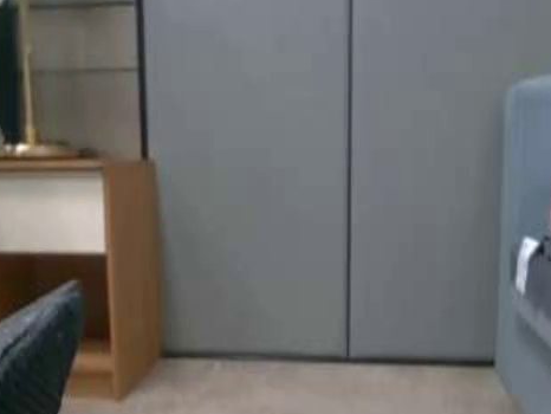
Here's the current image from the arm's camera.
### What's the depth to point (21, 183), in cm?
137.7

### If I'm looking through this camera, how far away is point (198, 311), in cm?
171.5

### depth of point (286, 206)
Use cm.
165.5

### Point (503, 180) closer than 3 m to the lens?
Yes.

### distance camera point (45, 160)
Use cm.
137.8

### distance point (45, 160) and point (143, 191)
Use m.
0.276

